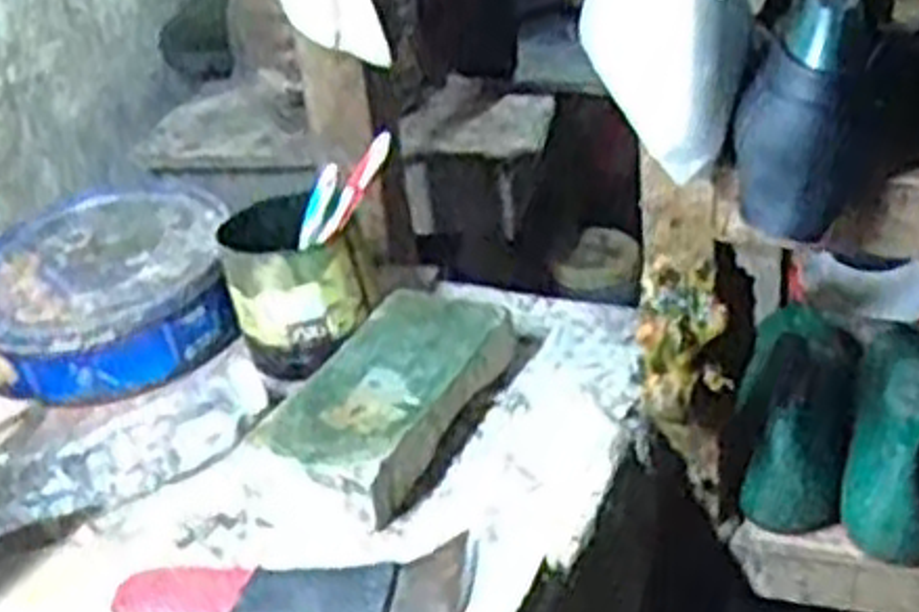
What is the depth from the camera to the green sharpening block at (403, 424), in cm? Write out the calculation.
Opposite edges: (463, 294), (321, 484)
True size across the line of sight ≈ 14.4 cm
Size in the image = √((463 - 321)² + (484 - 294)²) = 237 px
Focal length ≈ 1270 px
Depth = focal length × true size / size in the image = 1270 × 14.4 / 237 = 77.2 cm
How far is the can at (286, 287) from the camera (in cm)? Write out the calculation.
Opposite edges: (253, 203), (313, 373)
True size across the line of sight ≈ 11.8 cm
Size in the image = √((313 - 253)² + (373 - 203)²) = 180 px
Depth = focal length × true size / size in the image = 1270 × 11.8 / 180 = 83.3 cm
